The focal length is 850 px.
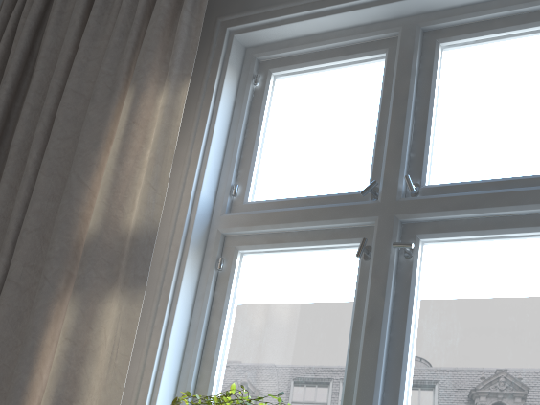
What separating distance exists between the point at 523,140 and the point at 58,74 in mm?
1273

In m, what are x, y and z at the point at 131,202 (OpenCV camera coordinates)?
(-0.33, 0.00, 2.09)

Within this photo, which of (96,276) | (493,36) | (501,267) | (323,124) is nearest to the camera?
(501,267)

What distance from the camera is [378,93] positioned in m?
2.28

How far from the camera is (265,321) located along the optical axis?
2155 mm

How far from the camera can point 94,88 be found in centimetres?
226

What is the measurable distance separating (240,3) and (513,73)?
2.77 ft

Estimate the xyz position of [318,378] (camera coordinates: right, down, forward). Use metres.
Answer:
(0.12, 0.42, 2.00)

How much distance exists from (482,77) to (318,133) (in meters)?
0.47

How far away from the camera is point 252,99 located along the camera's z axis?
8.14ft

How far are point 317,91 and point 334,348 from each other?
0.76 metres

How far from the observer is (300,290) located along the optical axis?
84.2 inches

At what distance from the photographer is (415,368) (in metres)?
1.89

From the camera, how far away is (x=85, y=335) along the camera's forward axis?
1954mm

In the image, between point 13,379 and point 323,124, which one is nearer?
point 13,379

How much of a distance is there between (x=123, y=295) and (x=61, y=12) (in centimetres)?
102

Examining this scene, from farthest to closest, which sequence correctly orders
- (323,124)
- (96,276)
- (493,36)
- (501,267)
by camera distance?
(323,124)
(493,36)
(96,276)
(501,267)

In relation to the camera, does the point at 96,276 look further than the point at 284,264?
No

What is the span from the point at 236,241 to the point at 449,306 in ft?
2.09

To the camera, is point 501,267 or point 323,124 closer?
point 501,267

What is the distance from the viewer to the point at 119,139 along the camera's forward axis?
2145 mm

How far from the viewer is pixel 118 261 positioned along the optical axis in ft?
6.66

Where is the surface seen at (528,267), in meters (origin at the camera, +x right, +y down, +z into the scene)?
(0.57, 0.14, 1.85)
